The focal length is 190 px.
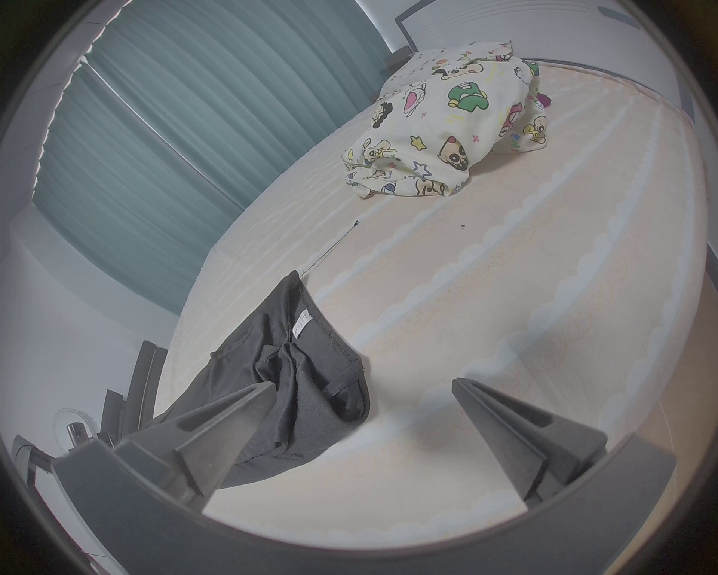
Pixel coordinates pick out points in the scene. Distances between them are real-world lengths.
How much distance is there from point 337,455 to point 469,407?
0.109m

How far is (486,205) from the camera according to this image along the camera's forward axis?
0.163 meters

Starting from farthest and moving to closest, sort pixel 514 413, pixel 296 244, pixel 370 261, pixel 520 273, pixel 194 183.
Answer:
pixel 194 183, pixel 296 244, pixel 370 261, pixel 520 273, pixel 514 413

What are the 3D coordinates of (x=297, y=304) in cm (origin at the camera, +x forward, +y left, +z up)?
(23.1, 7.5, -2.1)

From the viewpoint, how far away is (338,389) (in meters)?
0.138

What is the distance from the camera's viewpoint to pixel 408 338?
0.467ft

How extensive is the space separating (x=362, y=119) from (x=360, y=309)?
3.248ft

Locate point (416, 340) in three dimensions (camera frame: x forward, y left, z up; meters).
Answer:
(0.138, -0.043, -0.039)

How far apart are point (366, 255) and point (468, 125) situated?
17.6 centimetres

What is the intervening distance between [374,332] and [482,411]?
4.26 inches

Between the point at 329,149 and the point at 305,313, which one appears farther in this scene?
the point at 329,149

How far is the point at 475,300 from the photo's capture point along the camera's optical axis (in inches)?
5.09

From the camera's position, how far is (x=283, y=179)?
0.885m

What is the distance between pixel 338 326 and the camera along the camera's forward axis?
18.5 centimetres

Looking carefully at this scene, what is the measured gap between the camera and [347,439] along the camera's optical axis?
0.121 metres

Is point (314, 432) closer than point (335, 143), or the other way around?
point (314, 432)

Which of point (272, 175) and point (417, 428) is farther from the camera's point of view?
point (272, 175)

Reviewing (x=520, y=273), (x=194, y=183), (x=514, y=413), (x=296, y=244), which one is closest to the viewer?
(x=514, y=413)

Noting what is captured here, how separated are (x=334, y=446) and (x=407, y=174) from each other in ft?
0.975

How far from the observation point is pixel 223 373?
9.75 inches

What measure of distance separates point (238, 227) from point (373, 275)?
39.02 inches

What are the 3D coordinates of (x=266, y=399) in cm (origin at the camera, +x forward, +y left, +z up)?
(8.1, 4.5, -5.4)

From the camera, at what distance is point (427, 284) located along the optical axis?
158 millimetres
